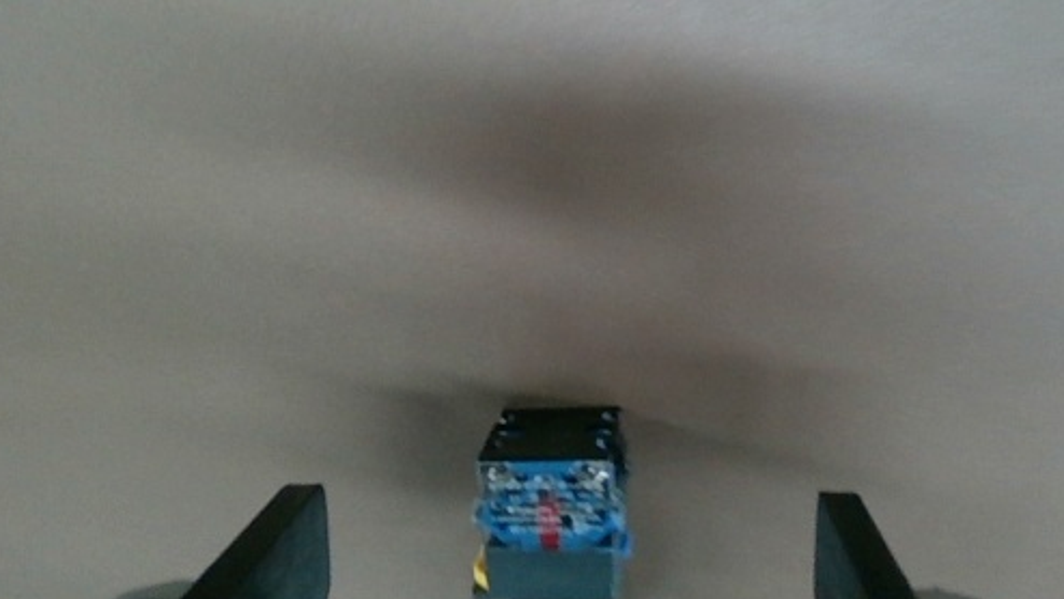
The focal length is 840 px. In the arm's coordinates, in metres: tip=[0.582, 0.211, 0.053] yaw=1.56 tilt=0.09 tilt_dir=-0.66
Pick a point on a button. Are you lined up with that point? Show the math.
Button: at (554, 516)
Where the gripper would land: (603, 391)
Error right in the image ≈ -0.010 m
Error up in the image ≈ -0.019 m
Image right, in the arm's axes = (cos(yaw), sin(yaw)) = (cos(1.56), sin(1.56)) = (0.011, 1.000)
Image up, in the arm's axes = (-sin(yaw), cos(yaw)) = (-1.000, 0.011)
Move = error right × image right + error up × image up = -0.010 × (0.011, 1.000) + (-0.019) × (-1.000, 0.011) = (0.019, -0.010) m
Goal = tip + move = (0.582, 0.211) + (0.019, -0.010) = (0.601, 0.201) m
Distance to move = √(0.019² + (-0.010)²) = 0.021 m
Lined up (within 0.02 m)? 0.021 ≥ 0.02, so no
